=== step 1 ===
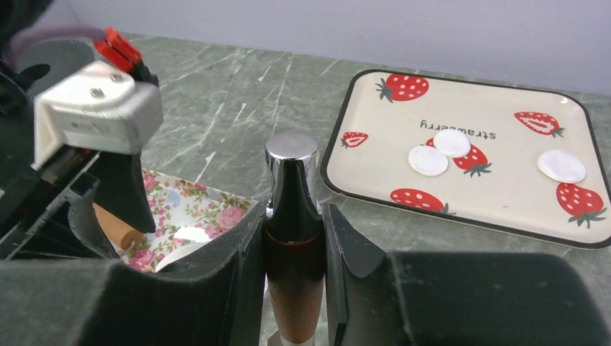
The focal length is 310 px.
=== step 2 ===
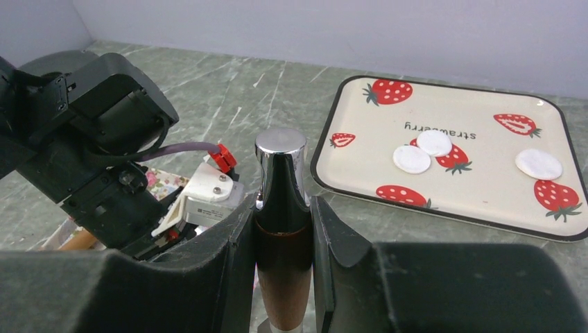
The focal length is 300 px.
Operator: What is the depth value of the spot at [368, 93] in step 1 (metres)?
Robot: 0.533m.
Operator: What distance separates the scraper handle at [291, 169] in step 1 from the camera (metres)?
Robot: 0.097m.
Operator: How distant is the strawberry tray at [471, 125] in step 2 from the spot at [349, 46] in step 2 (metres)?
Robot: 0.266m.
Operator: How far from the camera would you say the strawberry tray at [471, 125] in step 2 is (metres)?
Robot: 0.483m.
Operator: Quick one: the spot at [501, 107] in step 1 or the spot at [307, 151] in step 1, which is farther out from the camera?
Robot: The spot at [501, 107] in step 1.
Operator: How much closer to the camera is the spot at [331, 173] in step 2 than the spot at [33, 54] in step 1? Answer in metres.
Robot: 0.125m.
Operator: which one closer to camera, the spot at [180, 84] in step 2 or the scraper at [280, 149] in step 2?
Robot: The scraper at [280, 149] in step 2.
